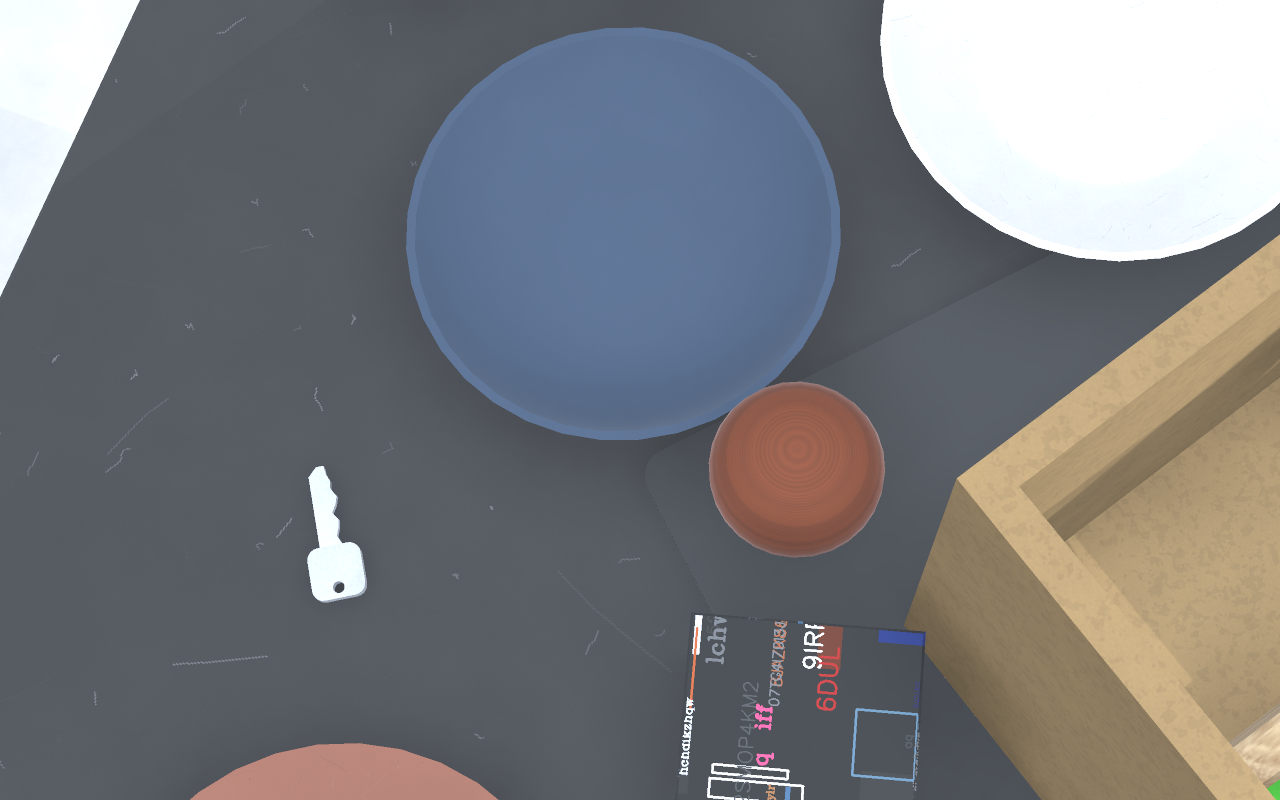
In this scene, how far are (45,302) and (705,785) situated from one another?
303mm

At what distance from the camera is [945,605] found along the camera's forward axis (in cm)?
64.4

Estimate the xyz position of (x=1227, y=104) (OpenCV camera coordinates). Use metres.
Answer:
(0.203, -0.102, 0.771)

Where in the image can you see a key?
(332, 551)

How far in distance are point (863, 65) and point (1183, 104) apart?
0.365 ft

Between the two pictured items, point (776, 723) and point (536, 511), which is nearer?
point (776, 723)

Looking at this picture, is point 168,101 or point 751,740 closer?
point 751,740

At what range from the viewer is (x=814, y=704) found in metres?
0.651

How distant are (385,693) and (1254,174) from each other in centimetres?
33.8

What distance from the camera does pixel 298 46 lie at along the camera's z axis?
2.635 feet

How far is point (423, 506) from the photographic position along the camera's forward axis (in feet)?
2.484

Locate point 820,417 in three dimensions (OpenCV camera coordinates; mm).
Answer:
(56, 5, 700)

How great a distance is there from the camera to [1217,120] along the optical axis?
0.770 m

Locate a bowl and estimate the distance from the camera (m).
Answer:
[623,233], 0.774 m

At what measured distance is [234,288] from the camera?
78.1 cm

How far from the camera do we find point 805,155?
2.480 ft

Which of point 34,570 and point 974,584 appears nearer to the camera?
point 974,584

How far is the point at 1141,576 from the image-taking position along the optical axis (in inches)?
28.83

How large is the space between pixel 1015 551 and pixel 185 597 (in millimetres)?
338
